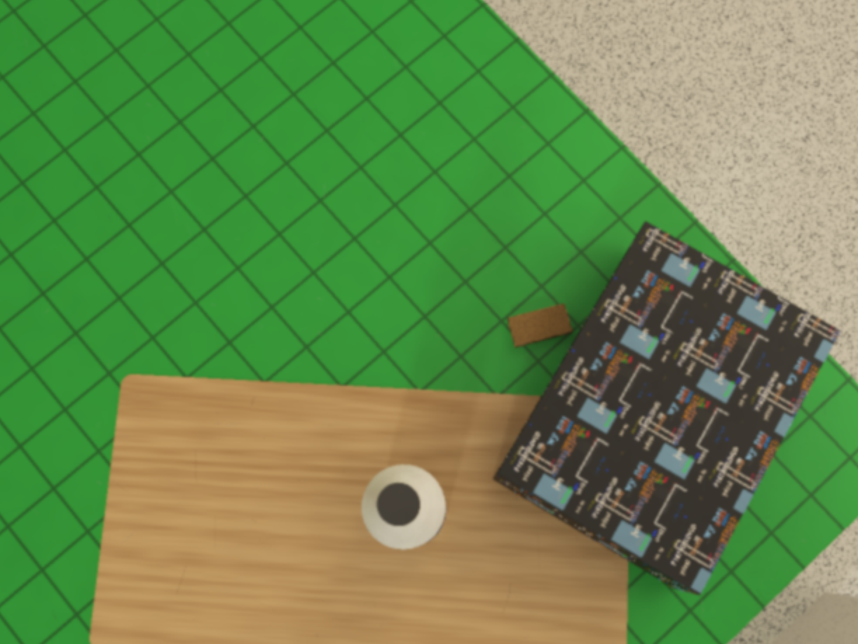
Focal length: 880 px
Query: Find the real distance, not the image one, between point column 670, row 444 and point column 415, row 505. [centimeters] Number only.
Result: 24
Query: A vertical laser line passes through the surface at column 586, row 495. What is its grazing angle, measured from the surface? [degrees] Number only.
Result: 90
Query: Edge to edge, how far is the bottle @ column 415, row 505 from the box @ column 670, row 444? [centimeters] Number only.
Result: 5
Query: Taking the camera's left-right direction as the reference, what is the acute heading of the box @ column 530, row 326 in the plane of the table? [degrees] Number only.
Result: 14
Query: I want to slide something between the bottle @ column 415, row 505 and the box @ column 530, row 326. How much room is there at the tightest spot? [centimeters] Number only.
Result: 15
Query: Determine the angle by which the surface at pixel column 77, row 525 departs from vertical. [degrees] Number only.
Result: 90
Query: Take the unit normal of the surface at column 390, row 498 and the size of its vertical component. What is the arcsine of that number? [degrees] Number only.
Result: 90
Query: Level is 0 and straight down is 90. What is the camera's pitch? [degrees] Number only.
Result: 76
